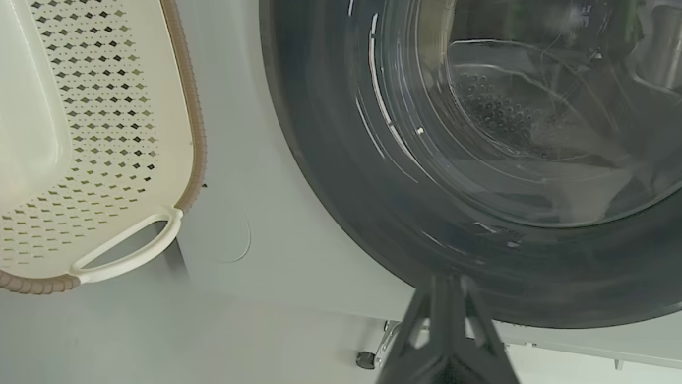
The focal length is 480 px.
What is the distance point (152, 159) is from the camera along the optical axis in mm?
474

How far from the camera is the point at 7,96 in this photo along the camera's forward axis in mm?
481

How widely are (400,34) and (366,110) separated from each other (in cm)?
7.0

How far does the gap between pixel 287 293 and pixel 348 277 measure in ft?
0.266

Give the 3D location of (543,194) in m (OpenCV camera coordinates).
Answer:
(0.191, 0.002, 0.434)

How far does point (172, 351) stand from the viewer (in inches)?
27.95

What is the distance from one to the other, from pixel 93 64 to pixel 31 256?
16.8cm

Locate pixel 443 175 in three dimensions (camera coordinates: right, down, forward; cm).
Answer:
(9.8, -1.5, 46.0)

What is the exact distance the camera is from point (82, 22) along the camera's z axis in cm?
45.0

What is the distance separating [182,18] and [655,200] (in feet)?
1.469

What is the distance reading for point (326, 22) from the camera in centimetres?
39.0

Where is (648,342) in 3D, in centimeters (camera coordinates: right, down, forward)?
(30.0, 14.9, 42.0)

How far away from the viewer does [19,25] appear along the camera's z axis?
46.2 cm

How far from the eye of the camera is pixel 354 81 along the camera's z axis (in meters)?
0.417

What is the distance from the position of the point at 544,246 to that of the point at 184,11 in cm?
38.6

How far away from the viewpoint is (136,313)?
25.52 inches

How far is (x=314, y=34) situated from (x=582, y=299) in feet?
1.055

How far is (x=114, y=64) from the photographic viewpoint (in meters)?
0.459
